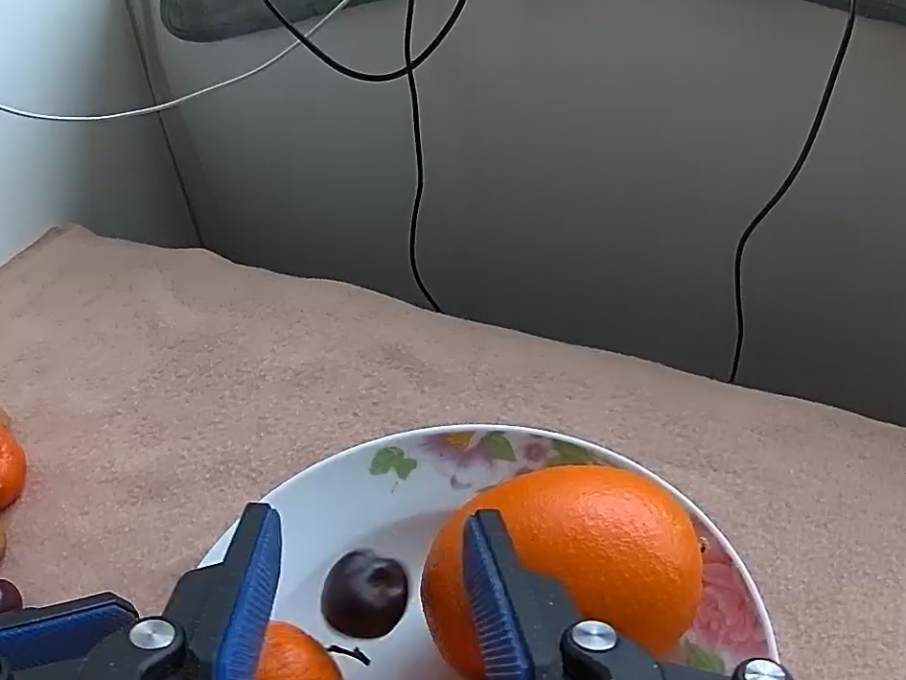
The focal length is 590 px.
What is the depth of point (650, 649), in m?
0.120
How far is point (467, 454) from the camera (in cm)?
19.7
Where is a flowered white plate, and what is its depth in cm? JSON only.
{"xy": [386, 493], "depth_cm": 19.6}
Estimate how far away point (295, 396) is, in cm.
26.5
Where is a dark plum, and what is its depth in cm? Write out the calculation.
Position in the image: (364, 592)
Edges: (325, 580), (405, 610)
Size in the image = sqrt((405 - 325)^2 + (610 - 580)^2) = 85 px
Real size: about 2.3 cm
Distance = focal length * real size / size in the image = 590 * 2.3 / 85 = 16.0 cm
